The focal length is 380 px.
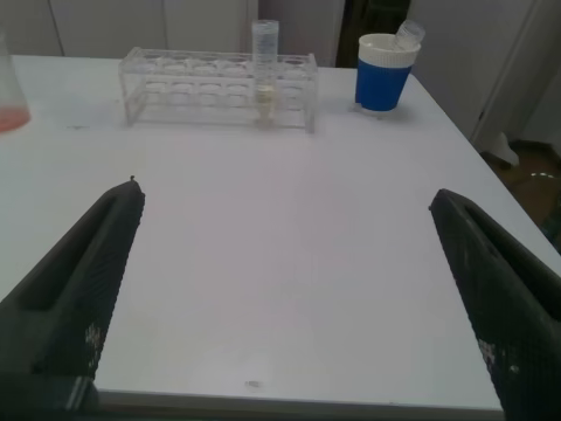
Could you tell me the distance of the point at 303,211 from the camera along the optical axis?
364 mm

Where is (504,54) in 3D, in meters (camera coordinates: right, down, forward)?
(0.812, -0.568, 1.431)

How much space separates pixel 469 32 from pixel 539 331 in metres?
1.66

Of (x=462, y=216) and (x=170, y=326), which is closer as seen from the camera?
(x=462, y=216)

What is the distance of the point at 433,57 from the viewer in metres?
1.53

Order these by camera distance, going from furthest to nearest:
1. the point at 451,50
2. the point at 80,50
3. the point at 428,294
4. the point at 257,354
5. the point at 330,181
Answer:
the point at 451,50
the point at 80,50
the point at 330,181
the point at 428,294
the point at 257,354

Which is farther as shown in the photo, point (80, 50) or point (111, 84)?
point (80, 50)

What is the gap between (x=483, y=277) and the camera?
93 mm

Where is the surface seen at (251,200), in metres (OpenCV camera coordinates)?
(-0.029, -0.010, 0.371)

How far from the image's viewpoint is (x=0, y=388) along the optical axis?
56 millimetres

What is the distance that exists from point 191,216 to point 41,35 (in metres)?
1.38

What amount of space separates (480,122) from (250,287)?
5.267 ft

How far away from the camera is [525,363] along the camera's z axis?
3.05 inches

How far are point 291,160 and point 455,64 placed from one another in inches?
54.16

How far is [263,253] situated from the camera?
31.7 centimetres

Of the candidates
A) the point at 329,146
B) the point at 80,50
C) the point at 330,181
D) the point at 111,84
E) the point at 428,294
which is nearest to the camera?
the point at 428,294

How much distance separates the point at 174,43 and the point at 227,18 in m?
0.31

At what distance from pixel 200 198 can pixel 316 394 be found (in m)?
0.21

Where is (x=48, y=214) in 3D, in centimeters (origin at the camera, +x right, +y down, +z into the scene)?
(-21.3, 0.4, 33.4)

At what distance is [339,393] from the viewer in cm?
22.9

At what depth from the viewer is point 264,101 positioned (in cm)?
46.9

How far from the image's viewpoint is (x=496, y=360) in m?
0.09

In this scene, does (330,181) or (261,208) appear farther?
(330,181)
